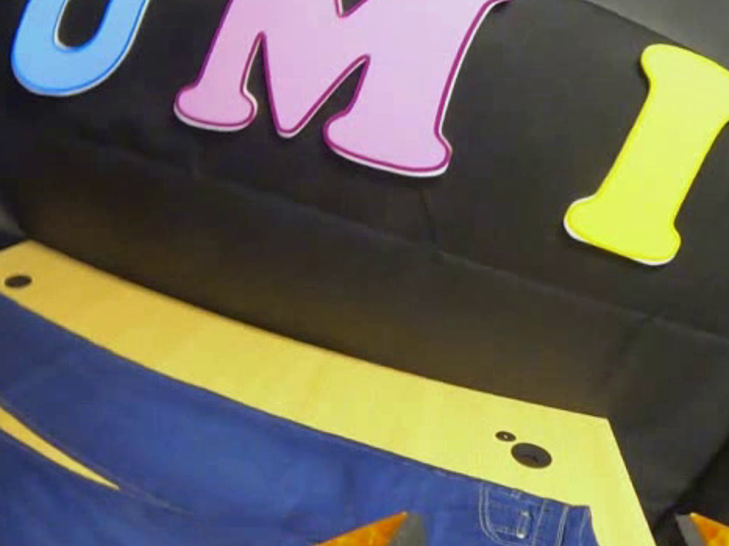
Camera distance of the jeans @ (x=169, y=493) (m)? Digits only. 0.423
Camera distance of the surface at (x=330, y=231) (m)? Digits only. 0.638
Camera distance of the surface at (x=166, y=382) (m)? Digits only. 0.596
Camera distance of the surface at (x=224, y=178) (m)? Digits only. 0.642
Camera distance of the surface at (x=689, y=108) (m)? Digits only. 0.480
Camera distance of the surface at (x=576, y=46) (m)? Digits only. 0.492
